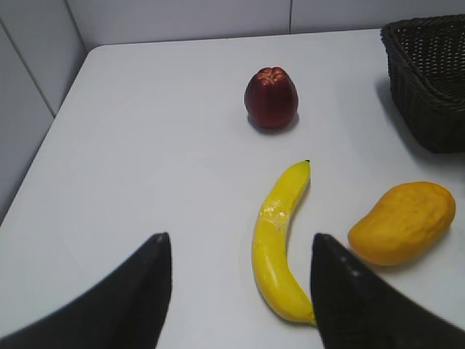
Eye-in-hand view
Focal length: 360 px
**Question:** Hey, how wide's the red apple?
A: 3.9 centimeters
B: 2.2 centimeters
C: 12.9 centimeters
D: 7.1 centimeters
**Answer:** D

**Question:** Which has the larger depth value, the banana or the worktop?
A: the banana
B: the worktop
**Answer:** B

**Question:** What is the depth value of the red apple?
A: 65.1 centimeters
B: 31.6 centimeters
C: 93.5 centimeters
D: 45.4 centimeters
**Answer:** D

